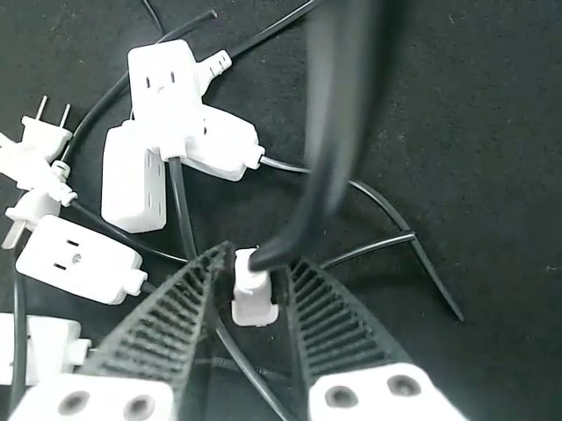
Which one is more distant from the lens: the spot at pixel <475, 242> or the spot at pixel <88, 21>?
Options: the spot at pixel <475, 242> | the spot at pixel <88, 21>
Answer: the spot at pixel <88, 21>
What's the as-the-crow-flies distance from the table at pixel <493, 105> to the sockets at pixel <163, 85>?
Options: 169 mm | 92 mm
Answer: 169 mm
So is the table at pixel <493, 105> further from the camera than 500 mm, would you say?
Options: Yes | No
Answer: No
